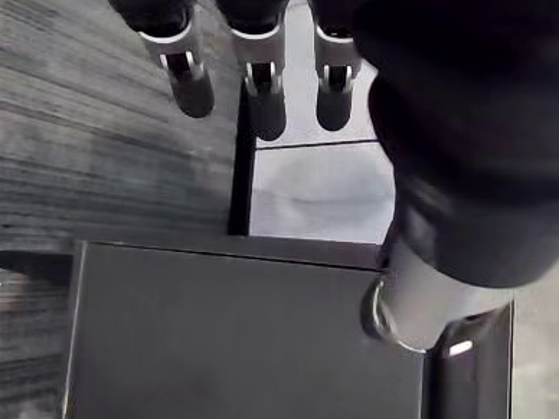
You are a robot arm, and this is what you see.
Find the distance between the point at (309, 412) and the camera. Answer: 25.1 cm
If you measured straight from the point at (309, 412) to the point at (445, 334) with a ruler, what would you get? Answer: 11.8 cm
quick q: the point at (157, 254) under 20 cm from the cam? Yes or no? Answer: no
